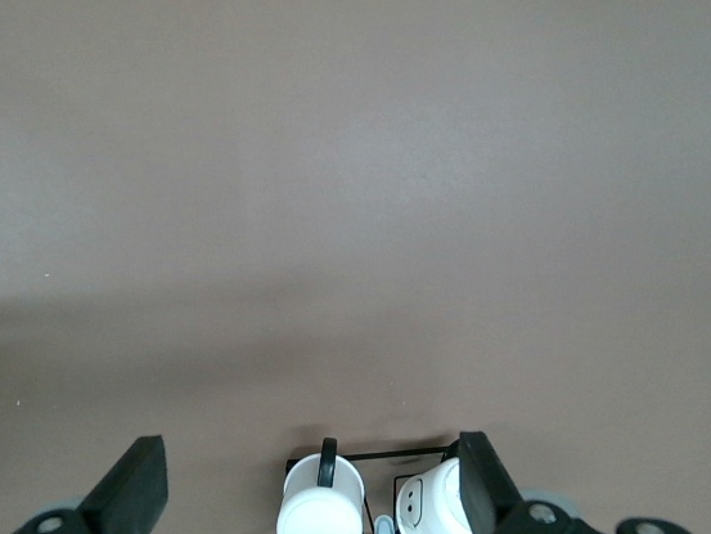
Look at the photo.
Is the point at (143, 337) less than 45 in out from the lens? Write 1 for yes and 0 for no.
1
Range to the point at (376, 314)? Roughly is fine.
24 in
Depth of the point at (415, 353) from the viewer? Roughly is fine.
25 in
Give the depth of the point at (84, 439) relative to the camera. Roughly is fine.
25 in
